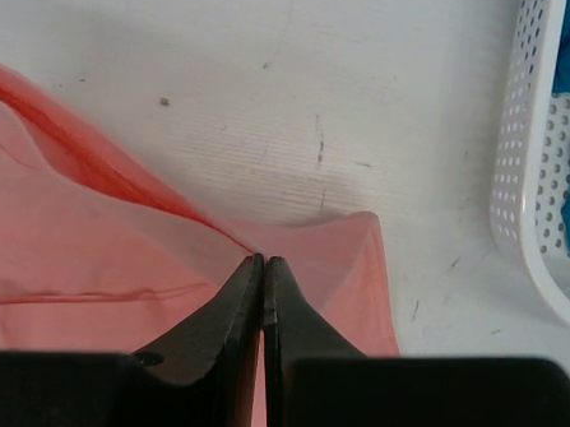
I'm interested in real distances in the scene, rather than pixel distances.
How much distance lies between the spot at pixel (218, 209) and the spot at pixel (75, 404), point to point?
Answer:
roughly 31.2 cm
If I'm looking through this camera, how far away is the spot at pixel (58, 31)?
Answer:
roughly 33.0 cm
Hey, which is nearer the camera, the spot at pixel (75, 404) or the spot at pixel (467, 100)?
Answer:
the spot at pixel (75, 404)
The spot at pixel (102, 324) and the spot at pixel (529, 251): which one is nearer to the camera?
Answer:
the spot at pixel (529, 251)
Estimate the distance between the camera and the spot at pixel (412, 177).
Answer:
roughly 35.5 cm
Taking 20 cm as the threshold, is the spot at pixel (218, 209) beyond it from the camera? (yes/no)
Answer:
yes
